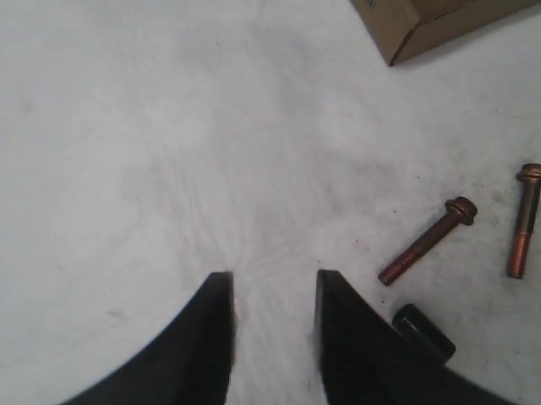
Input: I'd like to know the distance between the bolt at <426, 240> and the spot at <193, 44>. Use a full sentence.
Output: As the crow flies, the bolt at <426, 240> to the spot at <193, 44> is 0.201 meters.
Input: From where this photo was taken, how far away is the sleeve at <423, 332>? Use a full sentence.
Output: The estimated depth of the sleeve at <423, 332> from the camera is 0.240 meters.
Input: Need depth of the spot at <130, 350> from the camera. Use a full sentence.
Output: The camera's distance to the spot at <130, 350> comes out to 0.246 meters.
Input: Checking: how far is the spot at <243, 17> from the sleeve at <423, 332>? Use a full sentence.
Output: From the spot at <243, 17> to the sleeve at <423, 332> it is 0.235 meters.
